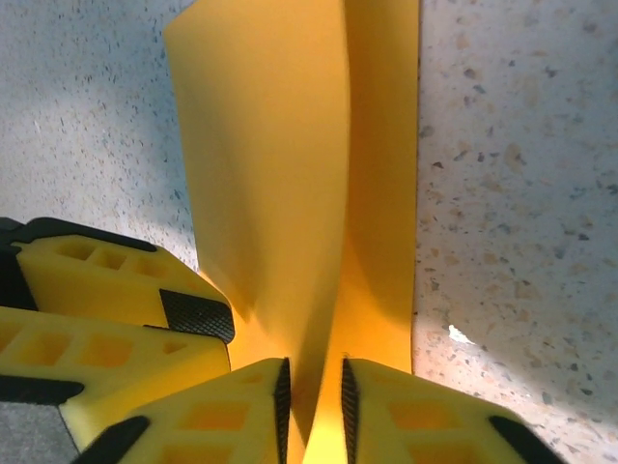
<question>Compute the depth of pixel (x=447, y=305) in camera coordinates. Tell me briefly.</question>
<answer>Around 9.8 centimetres.</answer>
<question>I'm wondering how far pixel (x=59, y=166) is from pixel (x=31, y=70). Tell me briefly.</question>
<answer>approx 6.6 centimetres</answer>
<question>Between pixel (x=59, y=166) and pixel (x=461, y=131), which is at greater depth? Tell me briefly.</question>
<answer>Looks like pixel (x=59, y=166).</answer>
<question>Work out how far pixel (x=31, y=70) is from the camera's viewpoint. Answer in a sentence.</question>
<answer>The camera is 25.5 centimetres from pixel (x=31, y=70).</answer>
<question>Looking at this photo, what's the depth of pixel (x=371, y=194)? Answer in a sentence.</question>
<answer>It's roughly 10.1 centimetres from the lens.</answer>
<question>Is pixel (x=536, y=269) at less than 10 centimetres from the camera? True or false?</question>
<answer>True</answer>
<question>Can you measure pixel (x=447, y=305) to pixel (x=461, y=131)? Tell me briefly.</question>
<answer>About 4.4 centimetres, straight-line.</answer>
